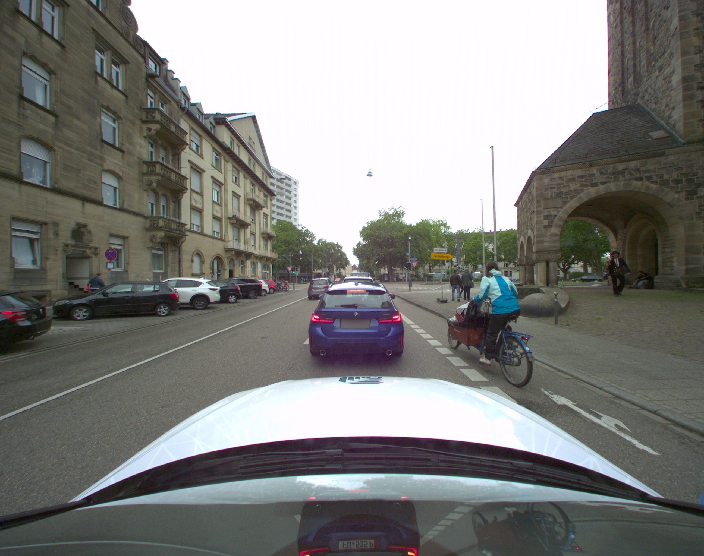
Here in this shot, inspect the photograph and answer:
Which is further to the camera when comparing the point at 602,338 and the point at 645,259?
the point at 645,259

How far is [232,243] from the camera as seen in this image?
28.4m

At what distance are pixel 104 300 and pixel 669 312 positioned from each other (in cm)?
1930

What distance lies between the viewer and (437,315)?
1065cm

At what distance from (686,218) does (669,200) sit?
101 centimetres

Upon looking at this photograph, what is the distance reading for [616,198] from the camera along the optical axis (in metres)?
14.1

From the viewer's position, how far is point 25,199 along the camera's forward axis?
11.3 metres

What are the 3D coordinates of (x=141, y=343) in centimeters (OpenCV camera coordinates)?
(-554, 170, 675)

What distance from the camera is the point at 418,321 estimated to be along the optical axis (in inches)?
367

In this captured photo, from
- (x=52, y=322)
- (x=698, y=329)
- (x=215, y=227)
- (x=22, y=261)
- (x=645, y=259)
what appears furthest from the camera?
(x=215, y=227)

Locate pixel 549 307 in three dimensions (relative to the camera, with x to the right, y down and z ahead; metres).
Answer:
(6.29, 1.02, 8.60)

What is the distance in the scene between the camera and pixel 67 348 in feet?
21.2

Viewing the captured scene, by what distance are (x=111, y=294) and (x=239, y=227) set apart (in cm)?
2317

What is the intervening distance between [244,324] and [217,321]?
1732mm

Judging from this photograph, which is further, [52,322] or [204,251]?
[204,251]

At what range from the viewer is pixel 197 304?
13857 millimetres

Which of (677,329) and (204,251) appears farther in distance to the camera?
(204,251)

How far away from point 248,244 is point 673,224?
3632 centimetres

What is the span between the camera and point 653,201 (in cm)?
1237

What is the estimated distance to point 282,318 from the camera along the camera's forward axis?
1015cm

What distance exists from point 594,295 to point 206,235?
28335mm

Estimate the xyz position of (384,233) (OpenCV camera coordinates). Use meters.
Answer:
(7.19, -11.14, 69.41)

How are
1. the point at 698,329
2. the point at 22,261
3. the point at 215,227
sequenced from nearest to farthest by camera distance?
the point at 698,329 → the point at 22,261 → the point at 215,227
